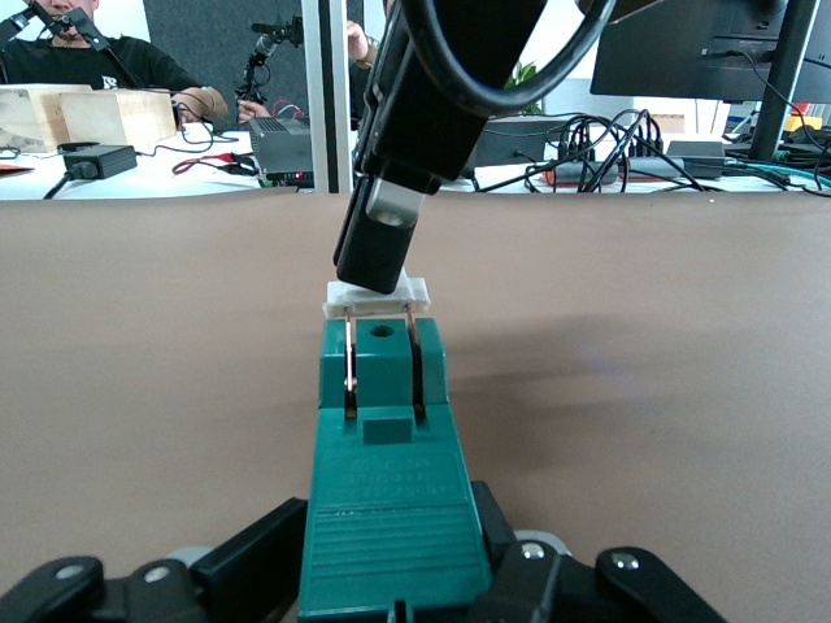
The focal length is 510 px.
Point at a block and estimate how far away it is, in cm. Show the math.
Location: (120, 116)
Opposite edges: (64, 118), (173, 118)
Apparent span = 173 - 64 = 109 px
Actual span ≈ 18.8 cm
Depth = focal length · actual span / apparent span = 510 · 18.8 / 109 = 88.0 cm
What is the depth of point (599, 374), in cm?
23.6
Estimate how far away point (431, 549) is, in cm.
11.1
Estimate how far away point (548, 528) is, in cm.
15.5
